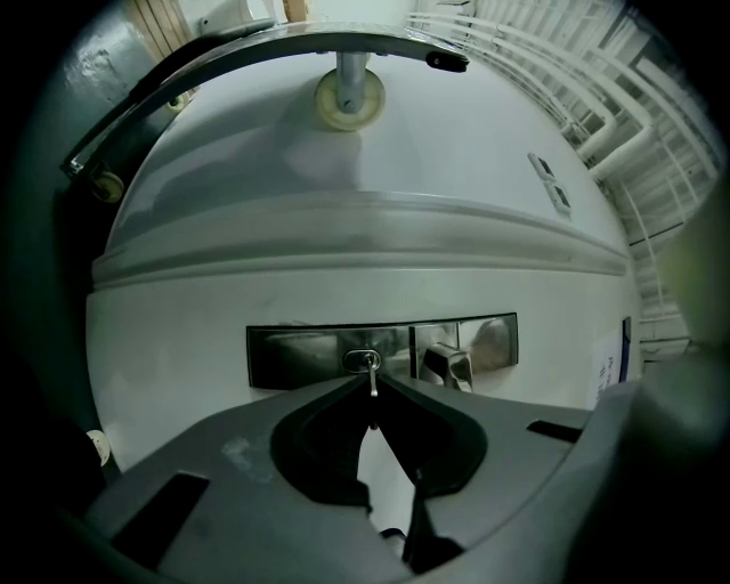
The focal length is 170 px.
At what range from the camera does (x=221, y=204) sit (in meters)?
0.220

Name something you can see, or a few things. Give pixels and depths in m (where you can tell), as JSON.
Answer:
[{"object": "lever handle", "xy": [447, 366], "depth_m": 0.120}, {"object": "metal lock plate", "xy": [302, 355], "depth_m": 0.159}, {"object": "key", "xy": [372, 375]}]

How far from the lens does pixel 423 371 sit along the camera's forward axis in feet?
0.519

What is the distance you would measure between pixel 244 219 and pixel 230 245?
1.61 inches

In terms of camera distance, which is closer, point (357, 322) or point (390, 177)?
point (357, 322)

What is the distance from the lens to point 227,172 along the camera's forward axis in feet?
0.780

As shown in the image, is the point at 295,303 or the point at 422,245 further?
the point at 422,245

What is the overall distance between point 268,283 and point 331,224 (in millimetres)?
102

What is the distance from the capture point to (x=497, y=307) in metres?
0.184

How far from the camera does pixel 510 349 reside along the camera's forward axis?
0.567ft

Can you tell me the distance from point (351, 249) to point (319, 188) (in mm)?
117

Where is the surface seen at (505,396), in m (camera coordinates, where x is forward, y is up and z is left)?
(0.169, -0.139, -0.182)

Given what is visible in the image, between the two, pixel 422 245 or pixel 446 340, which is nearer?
pixel 446 340

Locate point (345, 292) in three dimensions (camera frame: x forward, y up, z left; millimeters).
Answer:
(179, -2, 24)

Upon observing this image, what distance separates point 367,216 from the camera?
20.6cm

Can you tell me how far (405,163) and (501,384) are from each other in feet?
1.184

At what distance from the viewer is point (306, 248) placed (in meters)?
0.193

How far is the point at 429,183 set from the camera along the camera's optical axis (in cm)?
23.9
